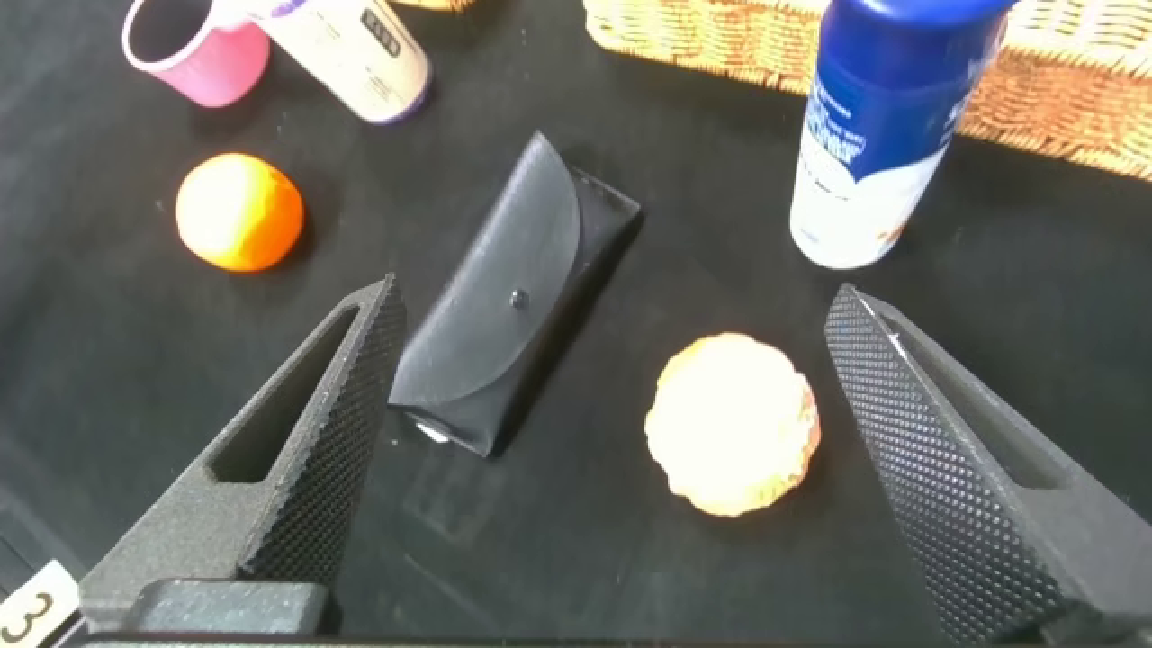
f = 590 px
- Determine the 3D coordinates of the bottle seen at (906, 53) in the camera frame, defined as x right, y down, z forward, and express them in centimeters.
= 8.4, -7.0, 14.6
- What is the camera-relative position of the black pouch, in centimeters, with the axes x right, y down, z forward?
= -0.5, -6.0, 31.1
